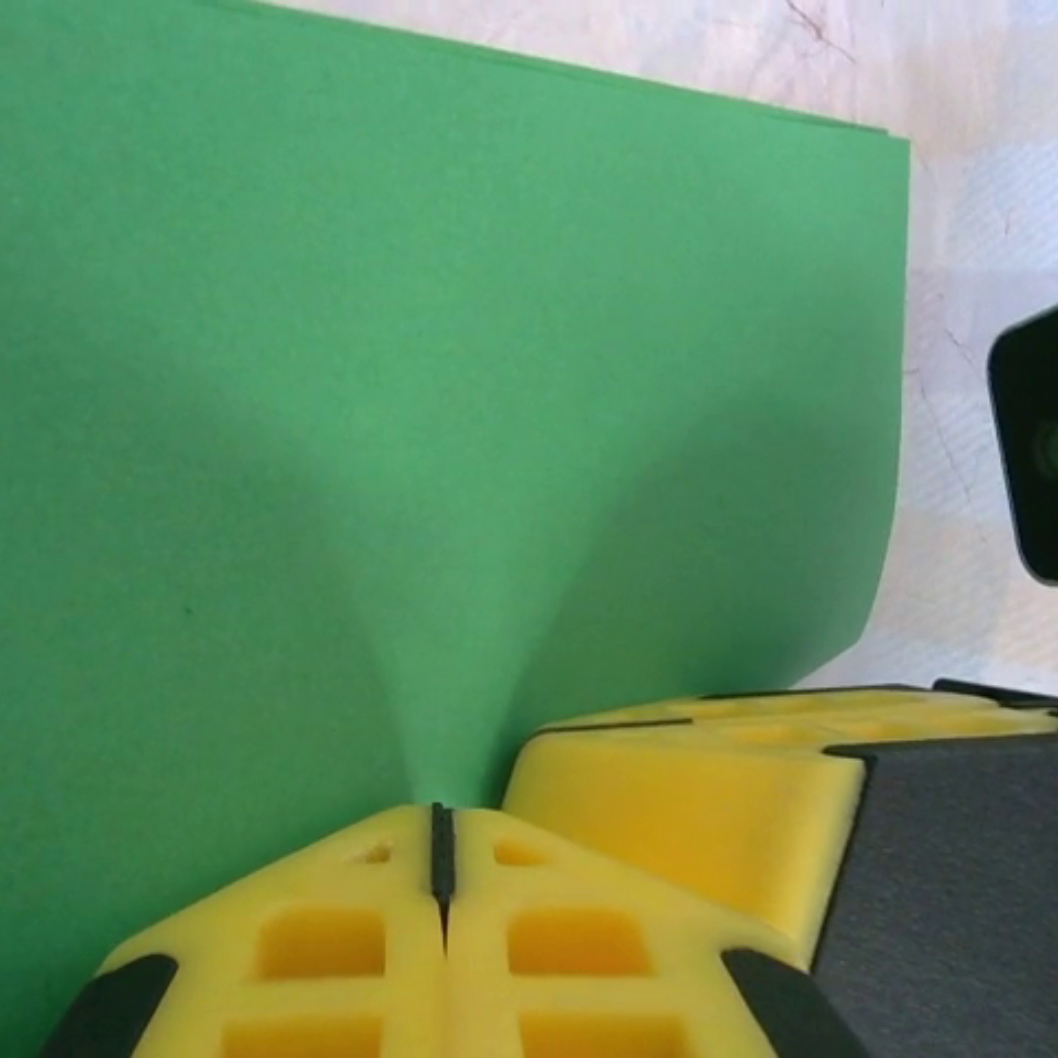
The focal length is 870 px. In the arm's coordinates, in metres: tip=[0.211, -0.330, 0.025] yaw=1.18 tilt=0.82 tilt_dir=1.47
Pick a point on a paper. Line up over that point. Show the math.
Paper: at (296, 397)
Going straight down, the gripper lands at: (399, 834)
Offset right in the image ≈ -0.012 m
Offset up in the image ≈ 0.049 m
Image right, in the arm's axes = (cos(yaw), sin(yaw)) = (cos(1.18), sin(1.18)) = (0.381, 0.925)
Image up, in the arm's axes = (-sin(yaw), cos(yaw)) = (-0.925, 0.381)
Move = offset right · image right + offset up · image up = -0.012 · (0.381, 0.925) + 0.049 · (-0.925, 0.381) = (-0.050, 0.008) m
Goal = tip + move = (0.211, -0.330) + (-0.050, 0.008) = (0.161, -0.322) m
Distance to move = √((-0.050)² + 0.008²) = 0.051 m
Already lined up (within 0.02 m)? 0.051 ≥ 0.02, so no
